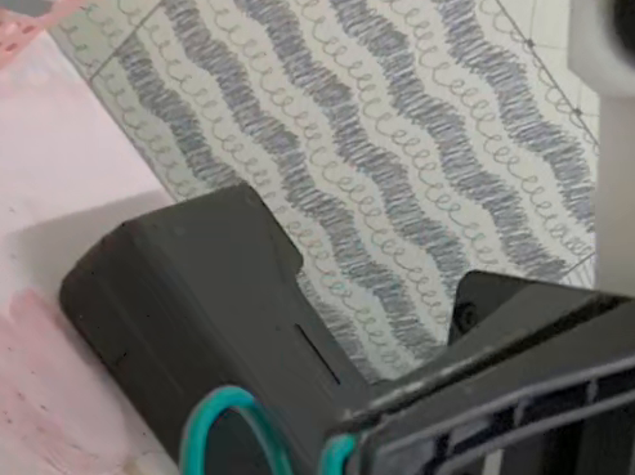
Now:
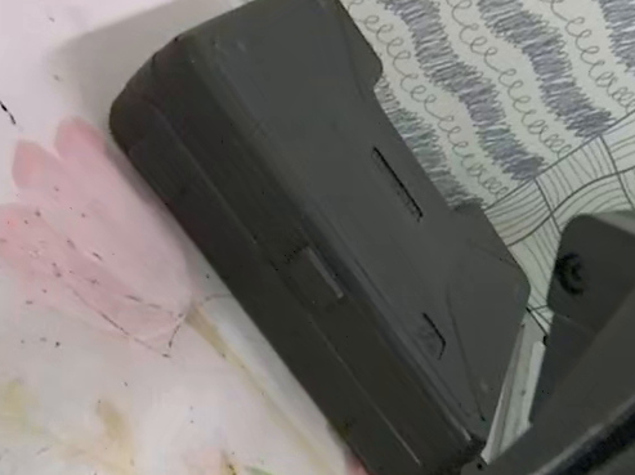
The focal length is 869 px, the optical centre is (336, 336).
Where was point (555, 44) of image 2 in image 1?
[454, 246]
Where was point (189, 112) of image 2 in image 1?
[129, 280]
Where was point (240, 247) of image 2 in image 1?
[175, 405]
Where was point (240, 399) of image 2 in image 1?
out of view
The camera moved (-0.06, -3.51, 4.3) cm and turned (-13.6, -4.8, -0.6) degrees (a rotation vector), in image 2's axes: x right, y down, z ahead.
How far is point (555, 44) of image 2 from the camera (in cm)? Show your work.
In image 1: (454, 246)
Lens distortion: small, but non-square pixels can throw off triangulation
Depth ~ 60.1 cm
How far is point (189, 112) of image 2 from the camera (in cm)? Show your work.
In image 1: (129, 280)
Lens distortion: small, but non-square pixels can throw off triangulation
Depth ~ 38.2 cm
